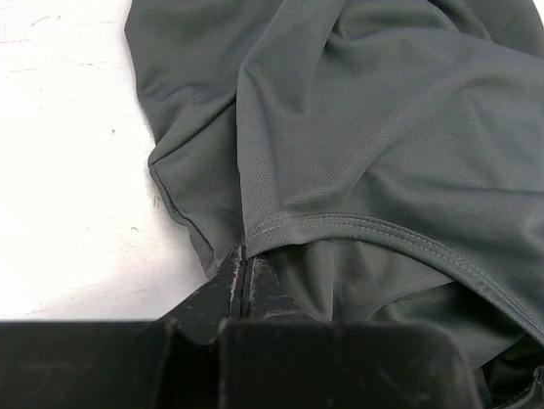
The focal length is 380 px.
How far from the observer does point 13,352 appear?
0.03 meters

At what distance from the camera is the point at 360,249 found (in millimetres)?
189

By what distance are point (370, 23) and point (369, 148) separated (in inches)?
3.29

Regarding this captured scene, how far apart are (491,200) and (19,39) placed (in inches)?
10.33

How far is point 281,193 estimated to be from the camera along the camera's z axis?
176mm

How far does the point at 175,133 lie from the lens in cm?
20.4

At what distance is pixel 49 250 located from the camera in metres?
0.20

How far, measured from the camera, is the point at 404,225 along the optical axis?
0.20 metres

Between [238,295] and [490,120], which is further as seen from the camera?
[490,120]

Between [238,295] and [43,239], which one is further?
[43,239]

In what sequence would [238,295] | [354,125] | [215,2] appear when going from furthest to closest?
1. [215,2]
2. [354,125]
3. [238,295]

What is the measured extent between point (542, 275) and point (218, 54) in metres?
0.21

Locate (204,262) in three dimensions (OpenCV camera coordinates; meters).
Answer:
(-0.036, 0.031, 0.205)

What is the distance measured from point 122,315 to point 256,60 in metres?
0.15

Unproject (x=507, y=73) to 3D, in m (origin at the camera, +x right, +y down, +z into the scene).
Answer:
(0.127, -0.070, 0.210)

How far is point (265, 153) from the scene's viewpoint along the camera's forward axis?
0.18 metres

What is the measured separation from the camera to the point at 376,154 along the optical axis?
0.615 ft

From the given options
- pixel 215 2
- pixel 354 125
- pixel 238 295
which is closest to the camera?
pixel 238 295

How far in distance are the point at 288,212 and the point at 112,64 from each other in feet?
0.44

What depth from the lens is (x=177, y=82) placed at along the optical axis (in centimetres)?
21.4

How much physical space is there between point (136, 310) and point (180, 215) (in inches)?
2.27

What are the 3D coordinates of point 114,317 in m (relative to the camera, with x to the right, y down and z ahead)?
(-0.085, 0.061, 0.204)

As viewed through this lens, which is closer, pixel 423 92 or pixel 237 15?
pixel 423 92
